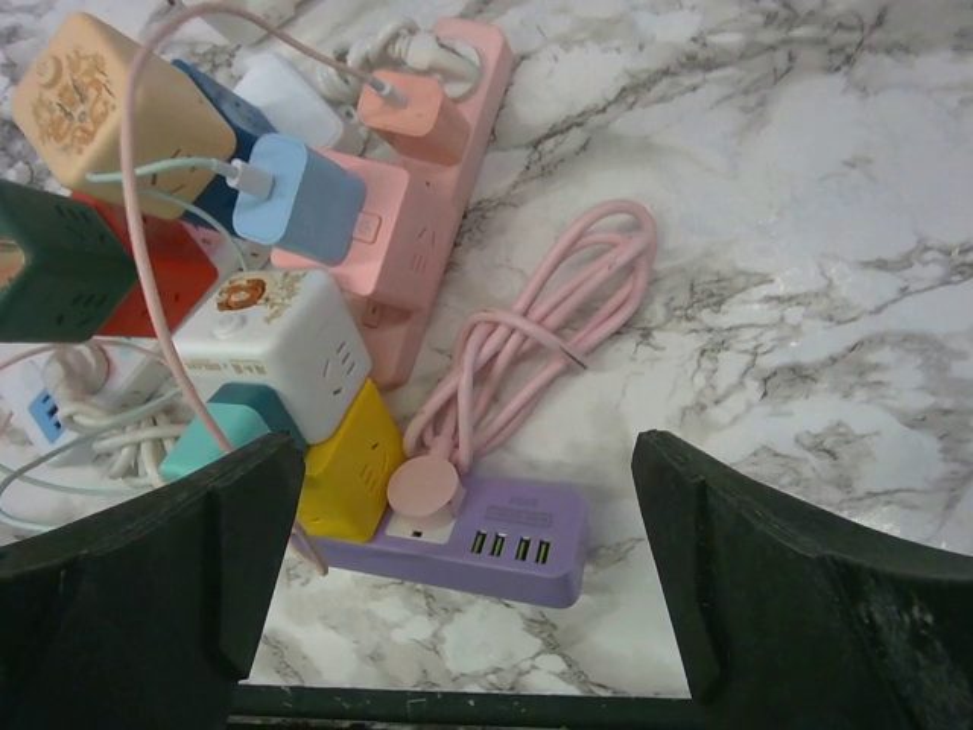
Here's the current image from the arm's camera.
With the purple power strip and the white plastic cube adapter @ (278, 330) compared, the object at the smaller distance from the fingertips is the white plastic cube adapter.
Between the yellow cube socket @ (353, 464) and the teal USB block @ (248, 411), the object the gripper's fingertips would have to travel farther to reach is the yellow cube socket.
